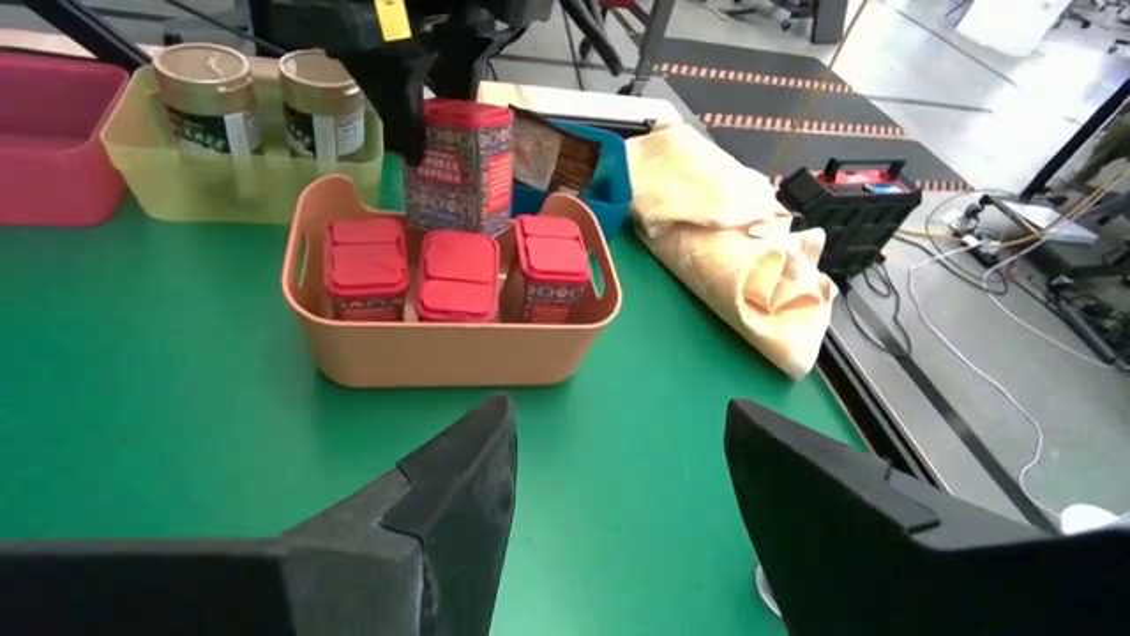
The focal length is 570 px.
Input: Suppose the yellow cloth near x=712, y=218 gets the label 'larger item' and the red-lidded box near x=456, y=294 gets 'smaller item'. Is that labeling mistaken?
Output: no
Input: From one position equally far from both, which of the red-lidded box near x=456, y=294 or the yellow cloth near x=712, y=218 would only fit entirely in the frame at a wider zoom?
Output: the yellow cloth
